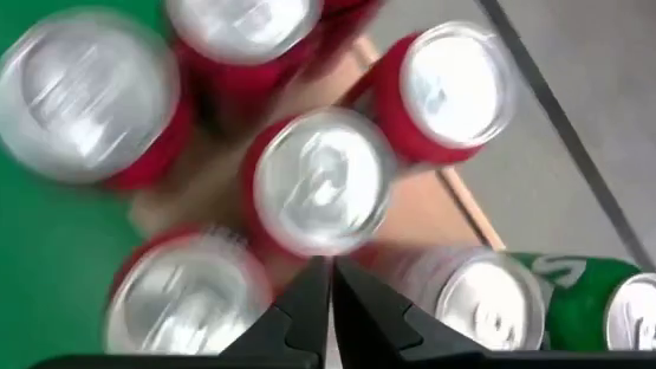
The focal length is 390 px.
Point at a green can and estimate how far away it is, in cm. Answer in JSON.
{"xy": [614, 305], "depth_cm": 17.9}
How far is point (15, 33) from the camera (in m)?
0.279
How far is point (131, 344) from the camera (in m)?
0.128
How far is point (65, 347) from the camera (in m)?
0.274
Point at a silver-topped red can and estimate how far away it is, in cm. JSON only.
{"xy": [317, 170], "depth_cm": 15.0}
